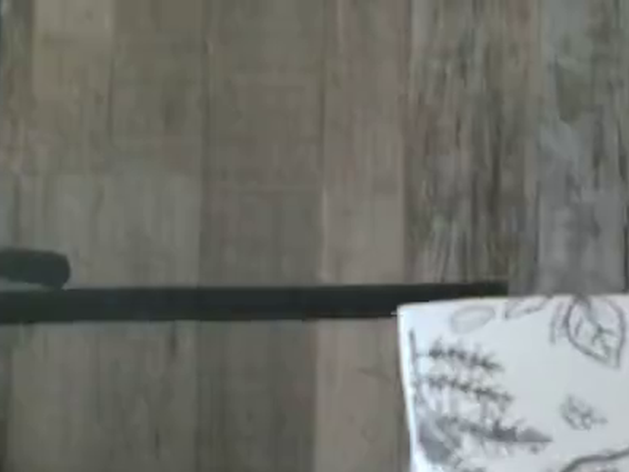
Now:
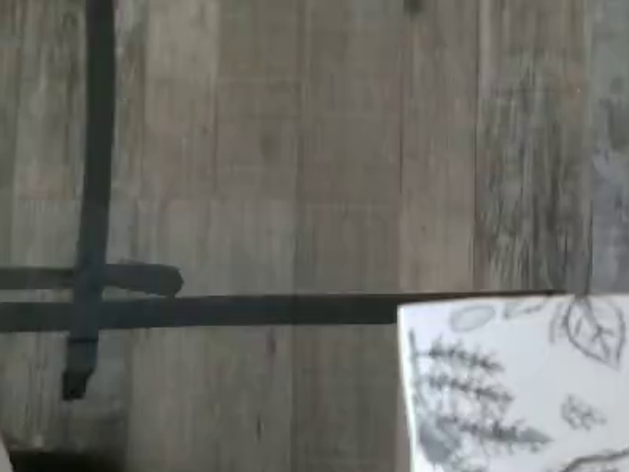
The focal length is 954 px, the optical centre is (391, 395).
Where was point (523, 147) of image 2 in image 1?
[461, 117]
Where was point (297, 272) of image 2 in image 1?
[203, 260]
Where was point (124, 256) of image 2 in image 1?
[5, 241]
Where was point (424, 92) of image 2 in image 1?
[349, 55]
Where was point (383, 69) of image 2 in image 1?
[302, 28]
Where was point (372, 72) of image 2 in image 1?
[289, 32]
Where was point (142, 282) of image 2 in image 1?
[23, 271]
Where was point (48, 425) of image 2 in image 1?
out of view
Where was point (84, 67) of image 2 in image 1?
out of view
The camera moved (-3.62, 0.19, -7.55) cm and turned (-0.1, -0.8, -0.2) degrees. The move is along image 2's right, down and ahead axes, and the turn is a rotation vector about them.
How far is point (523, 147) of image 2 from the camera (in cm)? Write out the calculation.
Same point in image 1: (461, 117)
Lens distortion: small
With the camera's turn undone = (461, 117) rotated by (0.1, 0.8, 0.2) degrees = (475, 115)
Parallax in x = 475 - 523 = -48 px
Pixels from centre = 475 - 391 = 84 px
Depth = (focal length * move right - pixels from centre * move ahead) / parallax = (954 * (-3.62) - 84 * (-7.55)) / (-48) = (-3453.48 - (-634.2)) / (-48) = -2819.28 / (-48) = 58.7 cm
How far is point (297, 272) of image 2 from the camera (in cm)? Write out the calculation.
Same point in image 1: (203, 260)
Lens distortion: small
With the camera's turn undone = (203, 260) rotated by (0.1, 0.8, 0.2) degrees = (217, 258)
Parallax in x = 217 - 297 = -80 px
Pixels from centre = 217 - 391 = -174 px
Depth = (focal length * move right - pixels from centre * move ahead) / parallax = (954 * (-3.62) - (-174) * (-7.55)) / (-80) = (-3453.48 - 1313.7) / (-80) = -4767.18 / (-80) = 59.6 cm
